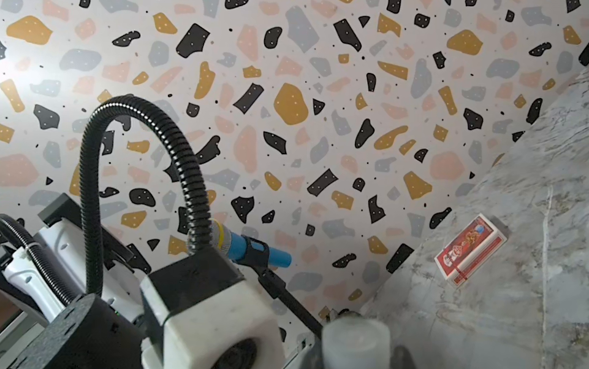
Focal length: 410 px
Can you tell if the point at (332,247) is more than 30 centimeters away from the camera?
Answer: yes
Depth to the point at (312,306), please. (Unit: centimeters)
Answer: 76.4 centimeters
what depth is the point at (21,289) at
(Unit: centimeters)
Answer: 41.1 centimeters
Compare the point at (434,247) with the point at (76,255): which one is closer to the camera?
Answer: the point at (76,255)
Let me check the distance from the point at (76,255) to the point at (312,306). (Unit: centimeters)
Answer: 44.3 centimeters
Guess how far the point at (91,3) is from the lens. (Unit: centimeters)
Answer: 68.6 centimeters
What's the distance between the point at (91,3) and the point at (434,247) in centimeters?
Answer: 64.9 centimeters
